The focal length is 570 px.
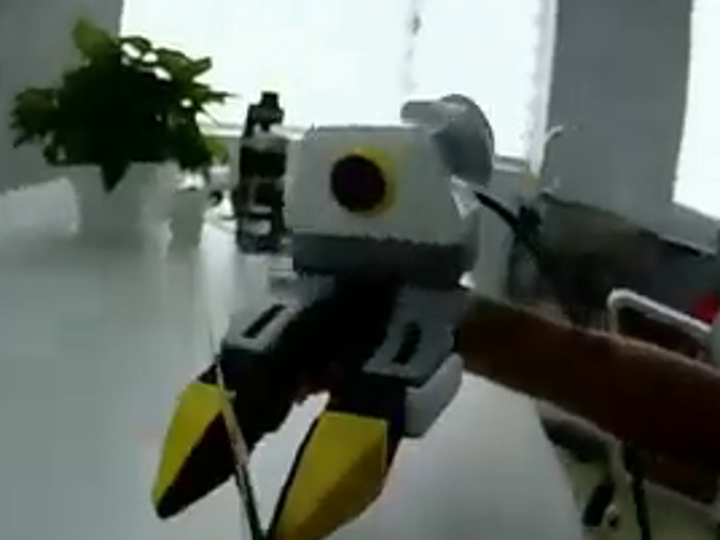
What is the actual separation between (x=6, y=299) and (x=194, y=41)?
1.879m

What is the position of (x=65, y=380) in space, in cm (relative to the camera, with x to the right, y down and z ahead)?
(-23.5, 8.2, 40.7)

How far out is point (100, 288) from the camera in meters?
0.631

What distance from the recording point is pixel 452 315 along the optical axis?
0.729 feet

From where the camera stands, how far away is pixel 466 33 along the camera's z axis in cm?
215.7

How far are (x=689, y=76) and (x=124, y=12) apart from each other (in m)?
2.372

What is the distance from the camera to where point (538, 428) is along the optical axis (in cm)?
44.5

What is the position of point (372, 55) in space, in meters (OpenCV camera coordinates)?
(0.075, -0.864, 2.179)

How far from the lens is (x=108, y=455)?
1.053 feet

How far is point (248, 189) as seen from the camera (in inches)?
33.29

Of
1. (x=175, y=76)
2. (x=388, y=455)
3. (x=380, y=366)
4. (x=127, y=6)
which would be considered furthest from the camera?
(x=127, y=6)

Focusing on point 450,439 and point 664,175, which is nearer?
point 450,439

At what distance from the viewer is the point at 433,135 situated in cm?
21.8

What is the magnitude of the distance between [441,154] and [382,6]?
7.123 ft

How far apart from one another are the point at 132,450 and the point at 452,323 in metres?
0.233

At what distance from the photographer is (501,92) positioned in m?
2.211

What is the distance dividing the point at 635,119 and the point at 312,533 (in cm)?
246.4

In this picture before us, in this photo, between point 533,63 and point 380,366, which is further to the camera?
point 533,63

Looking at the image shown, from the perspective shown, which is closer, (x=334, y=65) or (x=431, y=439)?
(x=431, y=439)

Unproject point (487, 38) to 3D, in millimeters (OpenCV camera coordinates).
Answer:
(541, -951, 2162)

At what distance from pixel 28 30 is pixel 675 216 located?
2.893 meters

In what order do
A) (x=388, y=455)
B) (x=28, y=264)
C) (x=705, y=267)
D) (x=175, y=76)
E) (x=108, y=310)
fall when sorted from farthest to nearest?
1. (x=705, y=267)
2. (x=175, y=76)
3. (x=28, y=264)
4. (x=108, y=310)
5. (x=388, y=455)

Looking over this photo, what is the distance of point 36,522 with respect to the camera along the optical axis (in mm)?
248
